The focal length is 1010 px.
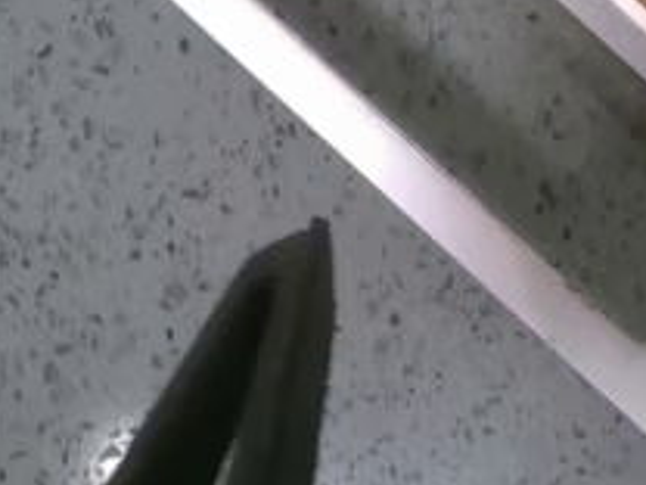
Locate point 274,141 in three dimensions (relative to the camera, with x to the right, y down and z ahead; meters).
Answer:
(-0.010, -0.023, 0.241)

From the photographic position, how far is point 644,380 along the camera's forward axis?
0.603ft

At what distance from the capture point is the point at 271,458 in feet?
0.35

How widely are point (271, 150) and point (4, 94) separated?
0.215 ft

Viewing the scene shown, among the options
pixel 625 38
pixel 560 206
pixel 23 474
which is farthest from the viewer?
pixel 23 474

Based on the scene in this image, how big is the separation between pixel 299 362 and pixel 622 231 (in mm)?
127

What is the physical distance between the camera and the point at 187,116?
0.24 metres

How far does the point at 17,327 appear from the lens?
0.824 ft

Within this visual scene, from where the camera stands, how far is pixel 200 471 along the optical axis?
0.11 m

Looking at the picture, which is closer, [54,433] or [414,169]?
[414,169]

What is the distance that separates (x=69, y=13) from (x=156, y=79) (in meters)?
0.03

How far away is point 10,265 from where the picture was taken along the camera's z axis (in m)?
0.25

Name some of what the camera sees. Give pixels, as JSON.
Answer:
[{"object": "handle", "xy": [427, 147]}]

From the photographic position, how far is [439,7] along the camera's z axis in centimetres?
23.5

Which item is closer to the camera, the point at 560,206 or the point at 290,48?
the point at 290,48

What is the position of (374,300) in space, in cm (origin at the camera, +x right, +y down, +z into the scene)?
(1.3, 1.4, 23.6)

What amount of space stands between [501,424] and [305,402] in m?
0.12

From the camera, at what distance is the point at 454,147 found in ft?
0.77
